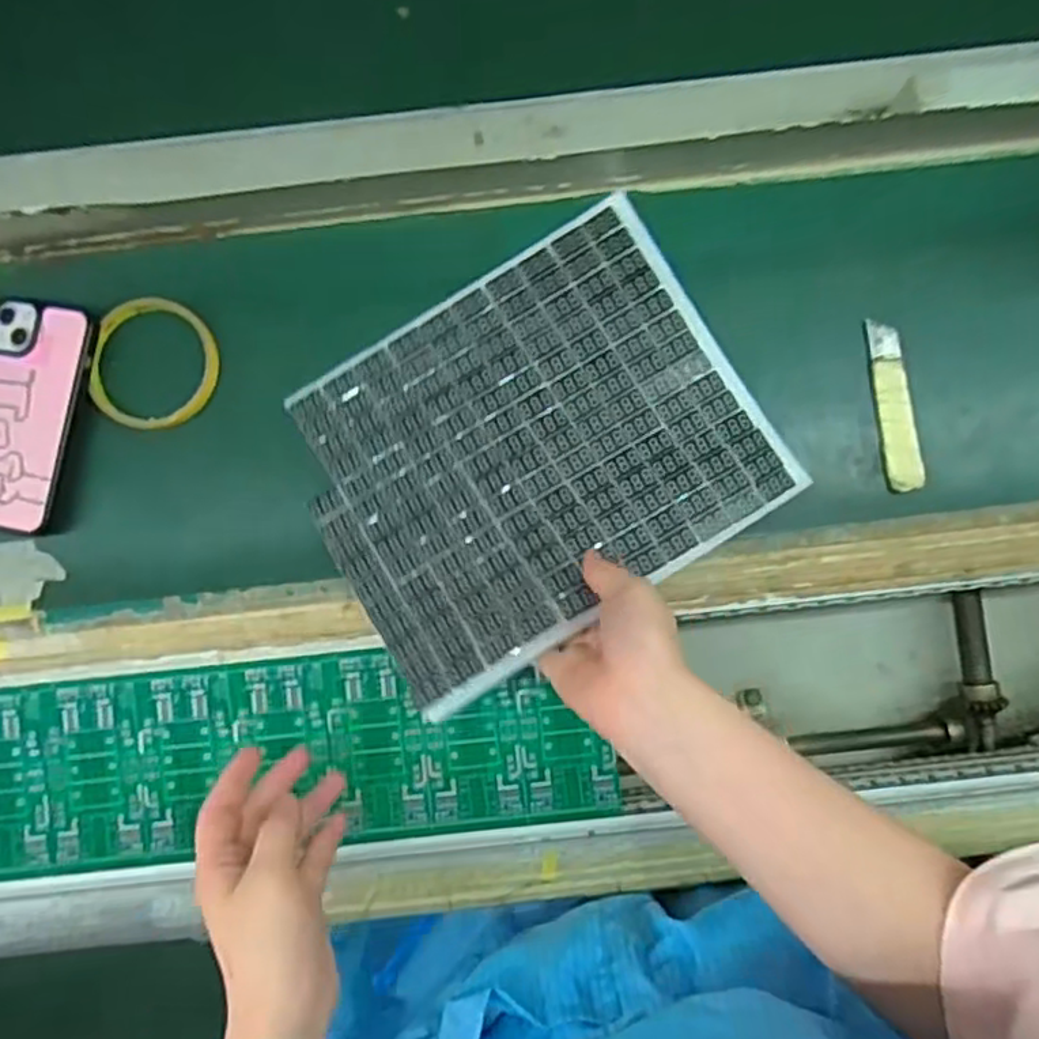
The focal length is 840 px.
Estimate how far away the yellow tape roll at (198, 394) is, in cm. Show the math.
Opposite edges: (154, 296), (154, 431)
Actual span across the view ≈ 8.7 cm
Apparent span = 431 − 296 = 135 px
Depth = focal length × actual span ÷ apparent span = 840 × 8.7 ÷ 135 = 54.1 cm
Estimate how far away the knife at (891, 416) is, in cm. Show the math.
Opposite edges: (876, 321), (909, 492)
Actual span across the view ≈ 11.2 cm
Apparent span = √((909 − 876)² + (492 − 321)²) = 174 px
Depth = focal length × actual span ÷ apparent span = 840 × 11.2 ÷ 174 = 54.1 cm
